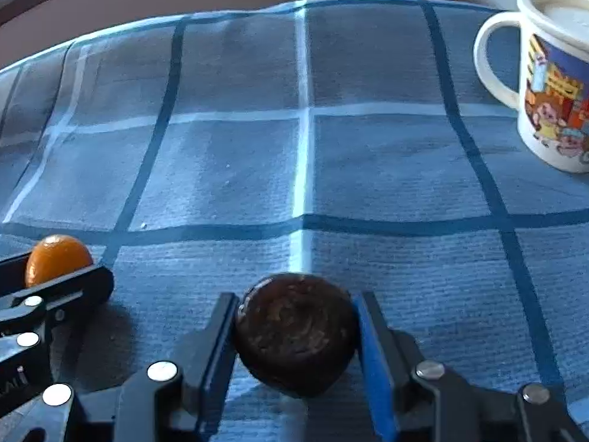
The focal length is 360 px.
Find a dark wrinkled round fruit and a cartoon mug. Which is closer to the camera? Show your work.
Dark wrinkled round fruit: at (293, 324), depth: about 10.2 cm
Cartoon mug: at (566, 81), depth: about 14.4 cm
Compare the depths: 10.2 < 14.4
Answer: dark wrinkled round fruit
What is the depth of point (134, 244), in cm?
17.9
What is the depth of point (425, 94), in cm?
23.8
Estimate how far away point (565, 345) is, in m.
0.113
